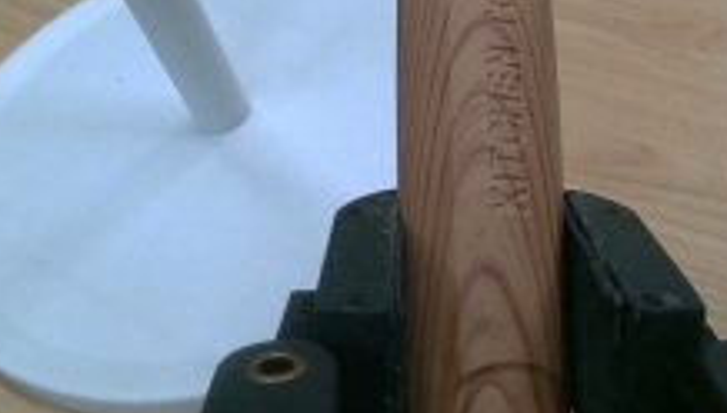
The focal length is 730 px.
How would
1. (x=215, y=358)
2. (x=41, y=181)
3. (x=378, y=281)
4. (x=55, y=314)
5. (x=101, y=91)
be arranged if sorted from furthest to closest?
(x=101, y=91) → (x=41, y=181) → (x=55, y=314) → (x=215, y=358) → (x=378, y=281)

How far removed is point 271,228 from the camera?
221 millimetres

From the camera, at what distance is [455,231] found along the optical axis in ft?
0.297

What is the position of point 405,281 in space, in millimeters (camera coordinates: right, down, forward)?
(6, 10, 93)

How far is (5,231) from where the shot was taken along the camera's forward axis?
0.800 ft

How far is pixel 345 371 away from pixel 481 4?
5.2 cm

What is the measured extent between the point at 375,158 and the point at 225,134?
55mm

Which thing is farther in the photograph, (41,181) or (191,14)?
(41,181)

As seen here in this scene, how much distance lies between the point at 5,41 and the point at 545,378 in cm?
30.9

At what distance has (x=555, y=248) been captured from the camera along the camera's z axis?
0.091 metres

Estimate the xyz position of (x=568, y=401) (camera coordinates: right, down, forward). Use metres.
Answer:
(0.026, 0.025, 0.088)

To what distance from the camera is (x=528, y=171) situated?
0.092m

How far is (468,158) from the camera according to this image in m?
0.092

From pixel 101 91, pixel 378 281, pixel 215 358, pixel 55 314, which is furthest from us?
pixel 101 91

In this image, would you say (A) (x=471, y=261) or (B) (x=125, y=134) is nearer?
(A) (x=471, y=261)

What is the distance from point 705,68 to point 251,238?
160mm

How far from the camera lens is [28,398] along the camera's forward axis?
0.214 m

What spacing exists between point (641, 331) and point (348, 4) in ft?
0.742

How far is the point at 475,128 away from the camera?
3.67 inches

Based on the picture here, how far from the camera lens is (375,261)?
84mm

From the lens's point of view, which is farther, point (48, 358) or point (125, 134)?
point (125, 134)

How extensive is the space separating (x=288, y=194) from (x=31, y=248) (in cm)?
8.2

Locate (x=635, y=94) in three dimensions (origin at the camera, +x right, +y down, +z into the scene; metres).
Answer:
(0.091, -0.037, 0.235)
